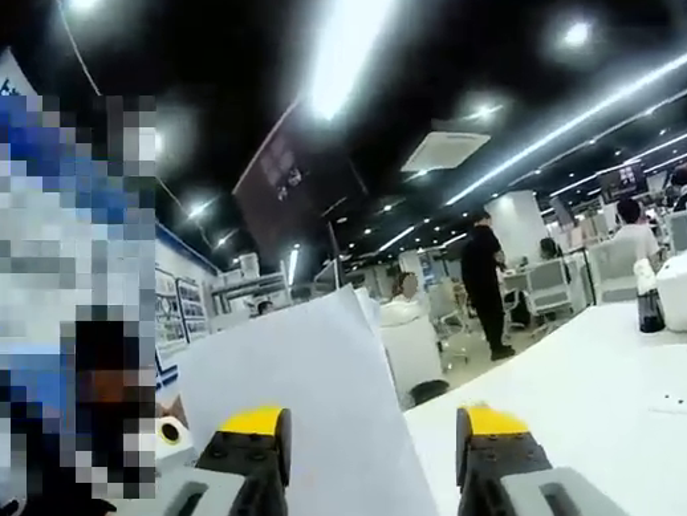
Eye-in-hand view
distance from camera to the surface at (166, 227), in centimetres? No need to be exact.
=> 307 cm
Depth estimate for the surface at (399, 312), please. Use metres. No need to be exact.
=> 2.05 m
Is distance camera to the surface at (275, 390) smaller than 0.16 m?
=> no
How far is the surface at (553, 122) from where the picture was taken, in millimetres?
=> 2775 mm
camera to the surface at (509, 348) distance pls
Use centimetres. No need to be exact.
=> 254 cm
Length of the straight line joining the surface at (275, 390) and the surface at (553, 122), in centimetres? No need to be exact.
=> 445 cm
